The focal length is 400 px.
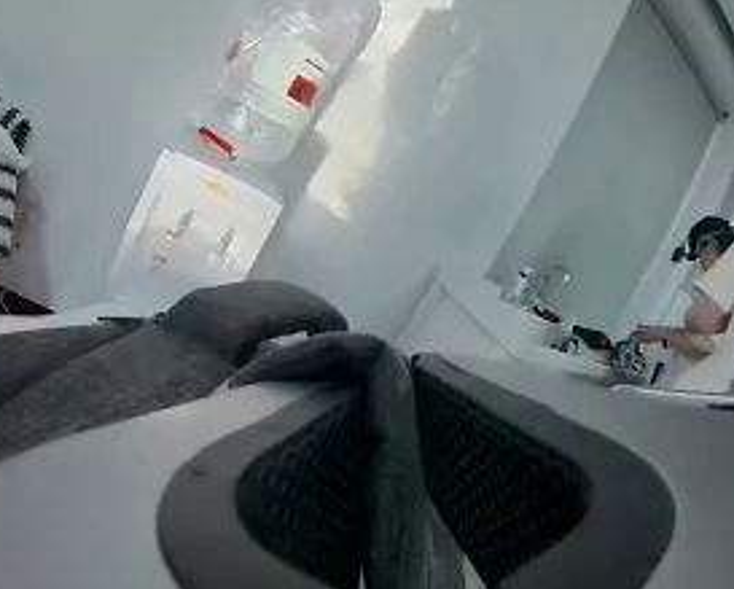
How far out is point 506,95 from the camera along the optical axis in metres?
1.289

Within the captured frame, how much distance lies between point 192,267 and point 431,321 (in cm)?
88.2

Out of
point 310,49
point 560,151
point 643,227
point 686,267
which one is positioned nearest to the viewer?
point 310,49

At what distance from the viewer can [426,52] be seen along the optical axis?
1.121 meters

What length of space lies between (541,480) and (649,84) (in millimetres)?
2493

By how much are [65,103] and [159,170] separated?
458mm

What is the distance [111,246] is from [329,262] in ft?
2.267

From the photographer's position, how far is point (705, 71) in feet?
5.836

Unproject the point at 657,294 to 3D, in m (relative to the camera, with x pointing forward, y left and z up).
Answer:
(2.515, -2.000, -0.114)

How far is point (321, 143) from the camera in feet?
3.862

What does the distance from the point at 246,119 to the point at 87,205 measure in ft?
1.967

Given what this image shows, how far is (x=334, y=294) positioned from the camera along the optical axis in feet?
4.807

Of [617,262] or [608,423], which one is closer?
[608,423]

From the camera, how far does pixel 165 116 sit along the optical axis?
0.994 metres

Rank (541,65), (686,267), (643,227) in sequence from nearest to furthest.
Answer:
(541,65)
(643,227)
(686,267)

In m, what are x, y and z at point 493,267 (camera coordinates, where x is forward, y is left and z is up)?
(1.843, -0.581, 0.107)

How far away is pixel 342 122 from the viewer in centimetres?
116.1

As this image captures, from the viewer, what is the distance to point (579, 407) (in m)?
0.081

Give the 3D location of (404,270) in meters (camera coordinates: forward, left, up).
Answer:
(1.512, -0.138, 0.086)

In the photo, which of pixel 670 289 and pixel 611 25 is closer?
pixel 611 25

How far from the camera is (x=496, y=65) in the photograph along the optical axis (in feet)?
3.991

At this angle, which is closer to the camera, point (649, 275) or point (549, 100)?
point (549, 100)

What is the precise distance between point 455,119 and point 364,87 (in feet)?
1.169
